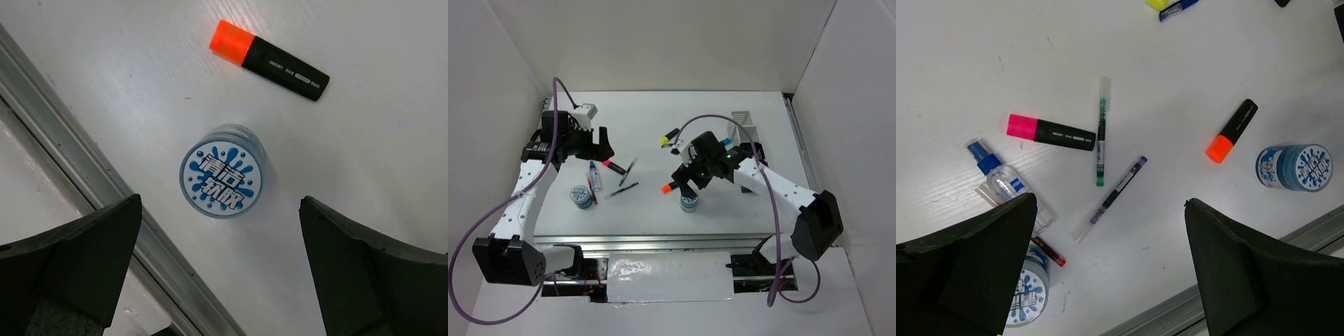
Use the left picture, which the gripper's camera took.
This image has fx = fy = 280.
(1) please estimate depth for the tape roll at pixel 223,175
Solution: Around 0.202 meters.
